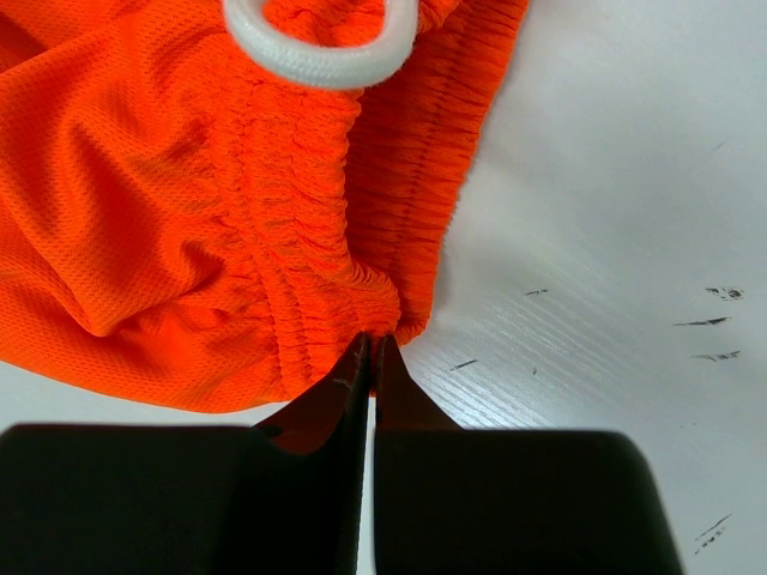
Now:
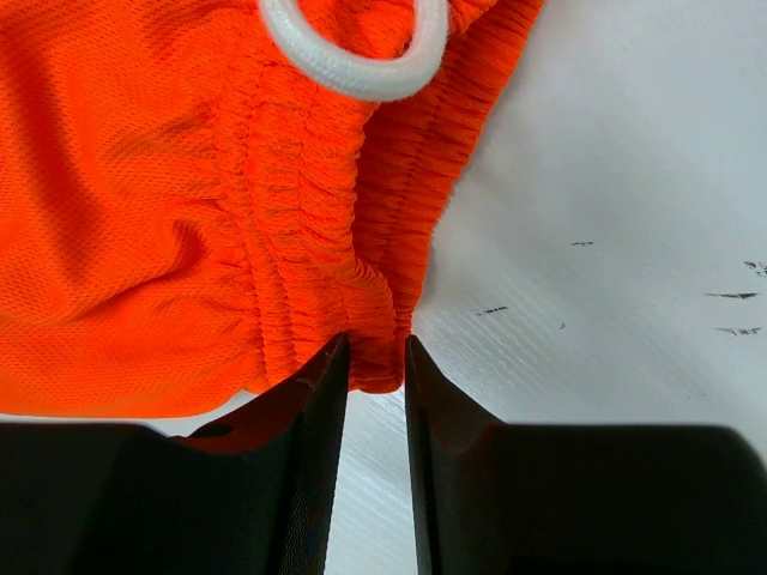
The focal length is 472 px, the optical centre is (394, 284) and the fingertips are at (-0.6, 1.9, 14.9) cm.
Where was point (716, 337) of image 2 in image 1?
[696, 364]
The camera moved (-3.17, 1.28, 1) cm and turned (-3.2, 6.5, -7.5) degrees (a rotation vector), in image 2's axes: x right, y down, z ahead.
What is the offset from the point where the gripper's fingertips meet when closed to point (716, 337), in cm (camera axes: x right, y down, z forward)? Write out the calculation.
In image 1: (696, 364)
Lens distortion: small
Corrected for the turn = (696, 364) rotated by (3.2, -6.5, 7.5) degrees = (613, 366)
Parallax in x = 613 - 716 = -103 px
Pixels from centre = 613 - 394 = 219 px
Depth = (focal length * move right - pixels from centre * move ahead) / parallax = (472 * (-3.17) - 219 * 1) / (-103) = (-1496.24 - 219) / (-103) = -1715.24 / (-103) = 16.7 cm
Right of the camera = (x - centre x) * depth / focal length = (716 - 394) * 16.7 / 472 = 11.4 cm
Down from the camera = (y - centre y) * depth / focal length = (337 - 284) * 16.7 / 472 = 1.9 cm
From the fingertips = (right, down, depth) - fingertips = (11.4, 1.9, 16.7) - (-0.6, 1.9, 14.9) = (12.0, 0.0, 1.8) cm
Between the fingers? no
